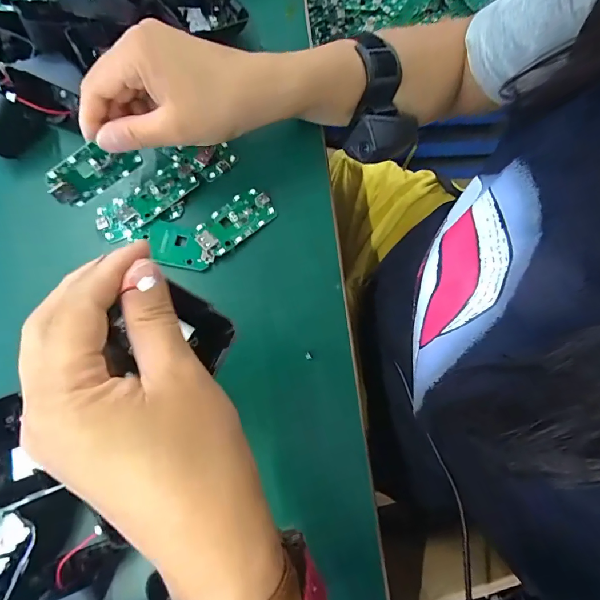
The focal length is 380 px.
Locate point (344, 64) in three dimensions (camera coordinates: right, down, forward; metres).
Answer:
(0.032, -0.170, 0.272)

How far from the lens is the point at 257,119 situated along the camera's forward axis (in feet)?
0.817

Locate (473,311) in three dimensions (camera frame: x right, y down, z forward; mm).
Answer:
(104, 7, 227)

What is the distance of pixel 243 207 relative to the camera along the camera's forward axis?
0.291 m

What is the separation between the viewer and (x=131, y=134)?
0.782 ft

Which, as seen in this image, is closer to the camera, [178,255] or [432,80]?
[178,255]

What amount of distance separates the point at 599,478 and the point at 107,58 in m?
0.304

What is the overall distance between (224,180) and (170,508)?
240mm

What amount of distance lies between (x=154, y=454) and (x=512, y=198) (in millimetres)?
228

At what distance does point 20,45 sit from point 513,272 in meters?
0.388

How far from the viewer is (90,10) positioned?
0.920ft

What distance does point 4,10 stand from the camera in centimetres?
28.8

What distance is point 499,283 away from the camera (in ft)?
0.738

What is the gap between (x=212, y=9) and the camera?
0.312 meters

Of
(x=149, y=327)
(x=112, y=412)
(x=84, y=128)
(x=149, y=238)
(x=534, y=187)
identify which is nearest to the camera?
(x=112, y=412)

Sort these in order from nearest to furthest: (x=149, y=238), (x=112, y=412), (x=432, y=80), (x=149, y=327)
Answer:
1. (x=112, y=412)
2. (x=149, y=327)
3. (x=149, y=238)
4. (x=432, y=80)

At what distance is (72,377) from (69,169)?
18.4 centimetres

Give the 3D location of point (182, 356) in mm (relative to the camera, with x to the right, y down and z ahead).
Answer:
(-45, 21, 143)

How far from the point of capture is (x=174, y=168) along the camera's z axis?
11.58 inches

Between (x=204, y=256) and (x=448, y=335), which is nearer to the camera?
(x=448, y=335)

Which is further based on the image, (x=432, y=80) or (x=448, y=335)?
(x=432, y=80)

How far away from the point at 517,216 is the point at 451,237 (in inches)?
1.70

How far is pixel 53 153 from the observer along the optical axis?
1.010 ft
